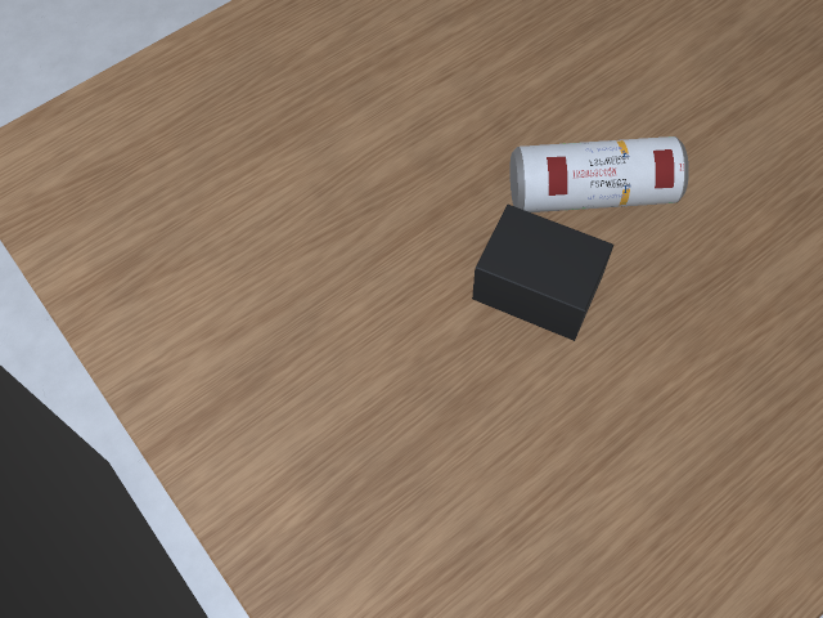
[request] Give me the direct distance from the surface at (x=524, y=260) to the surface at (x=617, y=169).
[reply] 11 cm
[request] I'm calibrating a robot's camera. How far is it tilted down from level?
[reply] 63°
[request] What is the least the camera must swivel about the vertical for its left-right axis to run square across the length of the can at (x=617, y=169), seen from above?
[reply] 88°
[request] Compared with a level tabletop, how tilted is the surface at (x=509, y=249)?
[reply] 0°
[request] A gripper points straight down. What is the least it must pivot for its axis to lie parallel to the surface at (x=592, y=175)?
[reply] 55°
